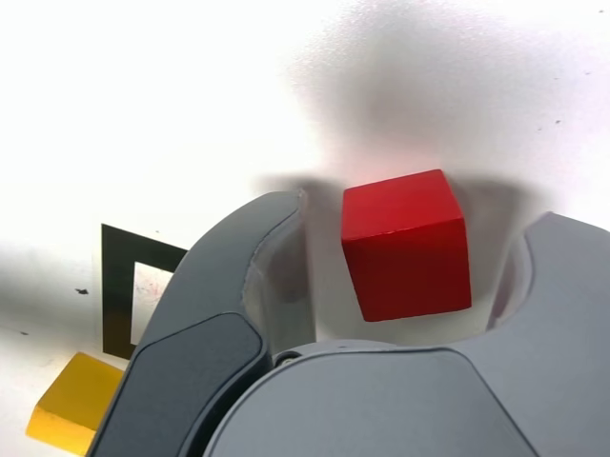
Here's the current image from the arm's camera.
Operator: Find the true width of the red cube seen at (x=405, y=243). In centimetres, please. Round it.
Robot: ~4 centimetres
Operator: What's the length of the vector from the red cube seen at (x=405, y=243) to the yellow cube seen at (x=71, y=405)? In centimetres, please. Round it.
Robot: ~22 centimetres
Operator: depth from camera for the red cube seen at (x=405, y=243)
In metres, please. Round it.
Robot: ~0.12 metres
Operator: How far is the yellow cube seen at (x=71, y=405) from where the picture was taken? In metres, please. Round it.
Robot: ~0.22 metres
